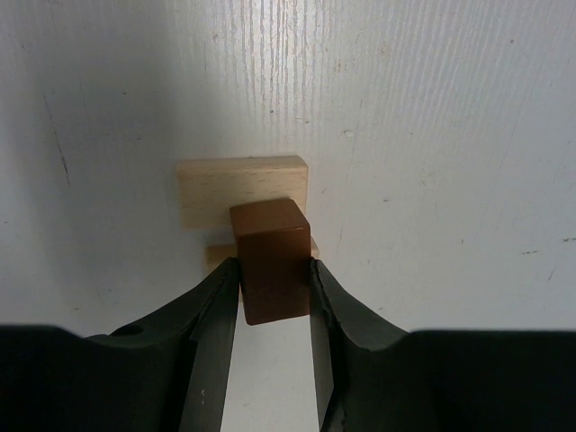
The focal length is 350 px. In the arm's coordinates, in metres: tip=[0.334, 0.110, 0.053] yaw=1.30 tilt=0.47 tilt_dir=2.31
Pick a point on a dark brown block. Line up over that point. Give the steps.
Dark brown block: pixel (273, 261)
Going straight down, the gripper lands at: (273, 260)
Gap right in the picture ~ -0.001 m
Gap up in the picture ~ 0.002 m
Picture right, in the arm's axes = (cos(yaw), sin(yaw)) = (cos(1.30), sin(1.30)) = (0.267, 0.964)
Picture up, in the arm's axes = (-sin(yaw), cos(yaw)) = (-0.964, 0.267)
Move = gap right * picture right + gap up * picture up = -0.001 * (0.267, 0.964) + 0.002 * (-0.964, 0.267) = (-0.002, 0.000) m
Goal = tip + move = (0.334, 0.110) + (-0.002, 0.000) = (0.332, 0.110) m
Length of the move = sqrt((-0.002)**2 + 0.000**2) = 0.002 m
Lined up before moving (within 0.02 m)? 0.002 < 0.02, so yes
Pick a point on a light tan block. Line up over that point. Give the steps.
Light tan block: pixel (241, 189)
Going straight down, the gripper lands at: (273, 260)
Gap right in the picture ~ -0.008 m
Gap up in the picture ~ 0.023 m
Picture right, in the arm's axes = (cos(yaw), sin(yaw)) = (cos(1.30), sin(1.30)) = (0.267, 0.964)
Picture up, in the arm's axes = (-sin(yaw), cos(yaw)) = (-0.964, 0.267)
Move = gap right * picture right + gap up * picture up = -0.008 * (0.267, 0.964) + 0.023 * (-0.964, 0.267) = (-0.024, -0.002) m
Goal = tip + move = (0.334, 0.110) + (-0.024, -0.002) = (0.310, 0.108) m
Length of the move = sqrt((-0.024)**2 + (-0.002)**2) = 0.024 m
Lined up before moving (within 0.02 m)? 0.024 >= 0.02, so no
